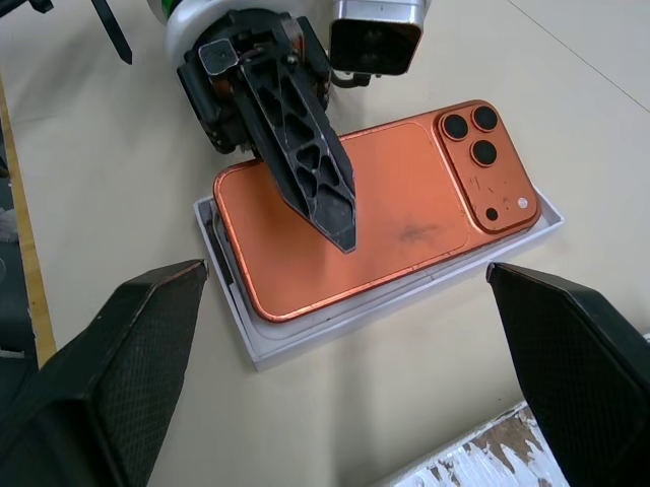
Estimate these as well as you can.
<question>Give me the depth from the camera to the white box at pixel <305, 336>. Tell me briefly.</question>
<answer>Somewhere near 7.4 inches.</answer>
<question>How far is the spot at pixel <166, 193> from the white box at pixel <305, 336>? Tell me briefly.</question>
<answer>Straight line: 4.9 inches.</answer>
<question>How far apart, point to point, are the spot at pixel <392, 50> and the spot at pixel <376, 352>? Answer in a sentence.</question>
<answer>The distance is about 5.4 inches.</answer>
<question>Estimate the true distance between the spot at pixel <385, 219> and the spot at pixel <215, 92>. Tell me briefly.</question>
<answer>3.7 inches or so.</answer>
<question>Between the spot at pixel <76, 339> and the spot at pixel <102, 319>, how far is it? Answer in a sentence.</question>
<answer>I get 0.2 inches.</answer>
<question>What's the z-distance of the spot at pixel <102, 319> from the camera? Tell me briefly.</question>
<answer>2.5 inches from the camera.</answer>
